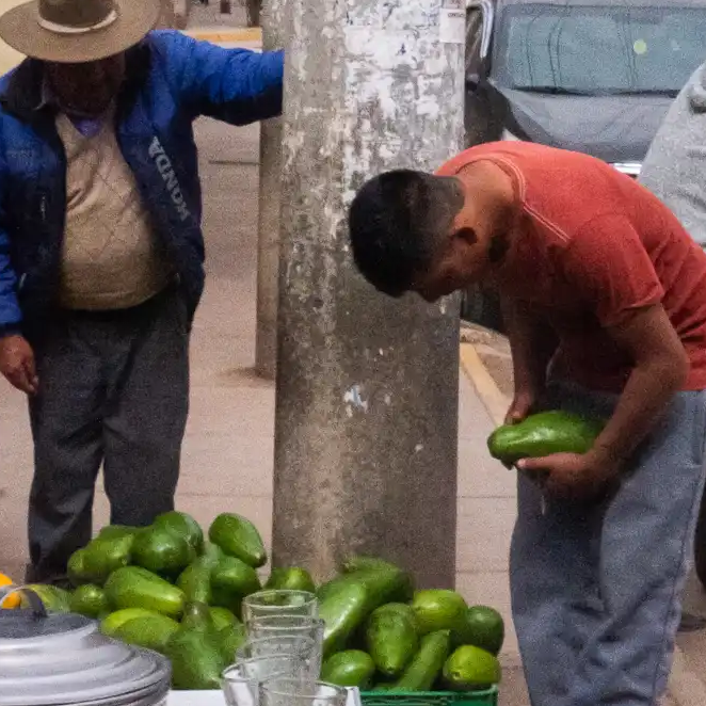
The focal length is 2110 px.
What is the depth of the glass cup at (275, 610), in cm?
293.4
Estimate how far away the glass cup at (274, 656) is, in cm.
250.4
